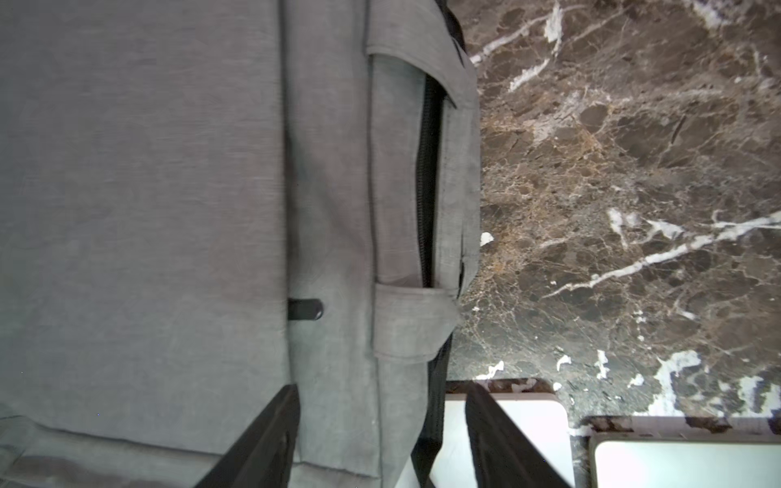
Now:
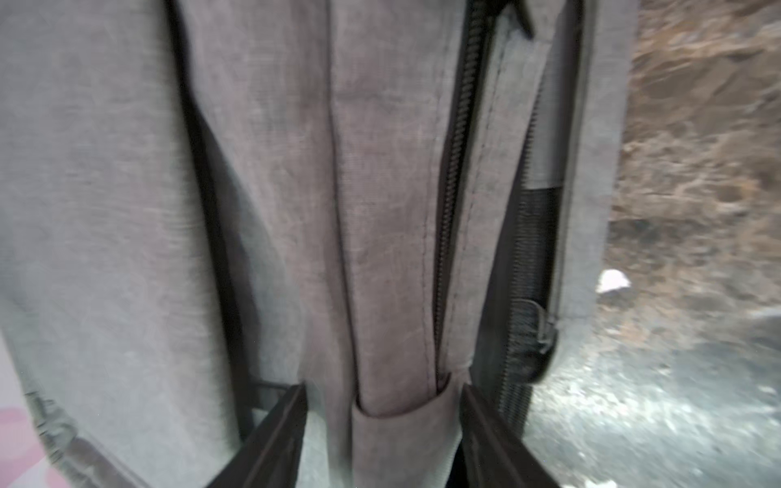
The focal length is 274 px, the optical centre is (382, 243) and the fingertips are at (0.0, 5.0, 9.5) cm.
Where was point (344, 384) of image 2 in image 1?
[369, 269]
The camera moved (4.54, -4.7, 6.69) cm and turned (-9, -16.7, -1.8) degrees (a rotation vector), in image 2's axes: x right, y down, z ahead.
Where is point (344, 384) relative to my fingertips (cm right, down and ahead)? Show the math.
In image 1: (369, 269)
Lens distortion: small
With the camera's turn undone = (369, 269) rotated by (9, 16.7, 1.8) degrees = (450, 227)
Disparity in y = 227 − 384 = -157 px
Pixels from centre = 227 − 243 = -16 px
Depth = (focal length × move down − pixels from centre × move ahead) / disparity = (274 × (-4.7) − (-16) × 6.69) / (-157) = (-1287.8 − (-107.04)) / (-157) = -1180.76 / (-157) = 7.5 cm
Right of the camera ≈ -1.0 cm
Down from the camera ≈ 3.6 cm
From the fingertips = (right, down, depth) − fingertips = (-1.0, 3.6, 7.5) − (0.0, 5.0, 9.5) = (-1.0, -1.4, -2.0) cm
Would closing now pinch that exact spot? no
